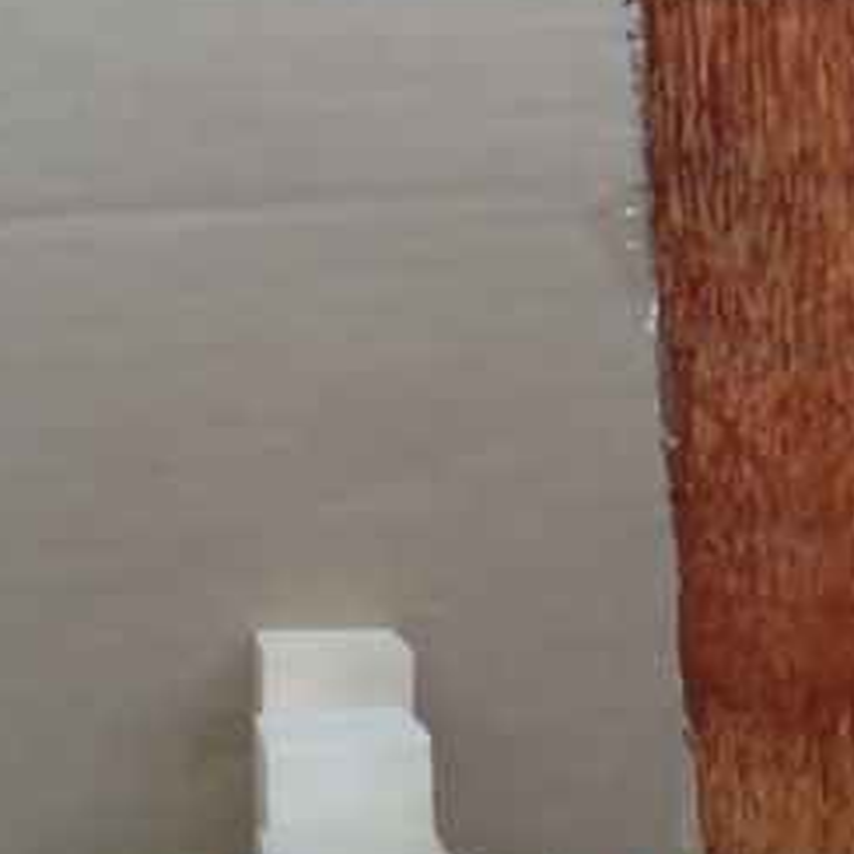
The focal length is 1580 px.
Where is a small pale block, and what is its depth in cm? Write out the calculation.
Location: (323, 666)
Opposite edges: (257, 672), (411, 672)
Apparent size = 411 - 257 = 154 px
Physical size ≈ 3.1 cm
Distance from the camera = focal length · physical size / apparent size = 1580 · 3.1 / 154 = 31.8 cm
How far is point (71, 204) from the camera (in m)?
0.326
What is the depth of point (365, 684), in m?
0.311
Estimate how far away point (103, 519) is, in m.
0.329
